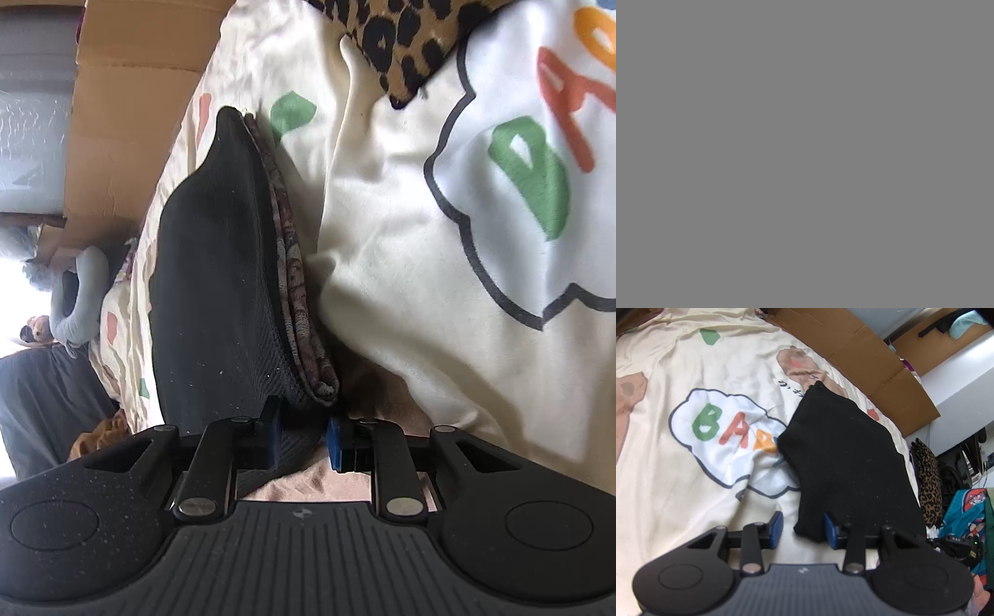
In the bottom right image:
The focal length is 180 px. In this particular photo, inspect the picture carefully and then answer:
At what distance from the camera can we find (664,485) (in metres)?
0.099

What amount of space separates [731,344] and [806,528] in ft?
1.069

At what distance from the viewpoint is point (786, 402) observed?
247 mm

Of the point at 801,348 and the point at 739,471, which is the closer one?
the point at 739,471

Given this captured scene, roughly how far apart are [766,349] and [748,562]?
379mm

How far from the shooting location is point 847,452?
0.778 ft

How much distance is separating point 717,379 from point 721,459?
121 mm

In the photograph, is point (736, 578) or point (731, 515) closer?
point (736, 578)

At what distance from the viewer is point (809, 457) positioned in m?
0.186

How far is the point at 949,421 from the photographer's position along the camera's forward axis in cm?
52.1

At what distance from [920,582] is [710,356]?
32.2 centimetres

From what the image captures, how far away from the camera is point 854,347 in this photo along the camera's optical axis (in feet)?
1.610

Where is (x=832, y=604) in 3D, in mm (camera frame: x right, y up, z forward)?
(9, -38, 41)

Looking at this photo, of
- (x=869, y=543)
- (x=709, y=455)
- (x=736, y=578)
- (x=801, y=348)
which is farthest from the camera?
(x=801, y=348)

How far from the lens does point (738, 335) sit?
25.6 centimetres

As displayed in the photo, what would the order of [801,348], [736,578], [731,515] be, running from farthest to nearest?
[801,348] > [731,515] > [736,578]

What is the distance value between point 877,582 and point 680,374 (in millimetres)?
259

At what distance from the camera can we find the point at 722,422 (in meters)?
0.163

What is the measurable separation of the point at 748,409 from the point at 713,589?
194mm

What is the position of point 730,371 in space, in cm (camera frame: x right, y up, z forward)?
(-10.6, 15.1, 20.5)

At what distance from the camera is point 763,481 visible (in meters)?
0.164

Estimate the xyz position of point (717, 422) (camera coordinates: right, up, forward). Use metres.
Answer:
(-0.088, 0.054, 0.159)

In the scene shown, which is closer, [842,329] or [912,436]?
[842,329]
